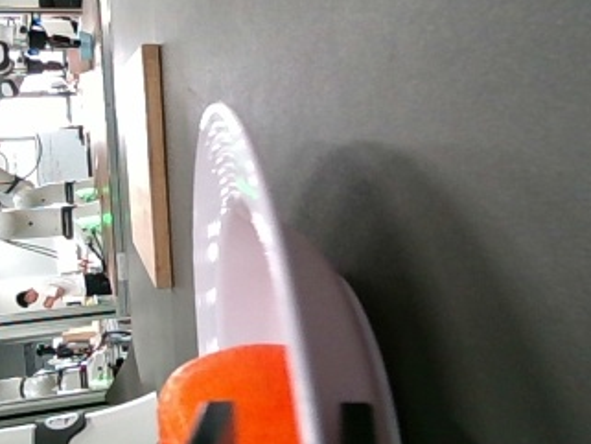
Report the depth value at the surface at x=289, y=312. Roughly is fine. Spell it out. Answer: fourteen centimetres
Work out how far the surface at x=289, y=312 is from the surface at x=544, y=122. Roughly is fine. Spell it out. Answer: six centimetres
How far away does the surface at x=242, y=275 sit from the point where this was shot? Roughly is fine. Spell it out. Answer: twenty-seven centimetres
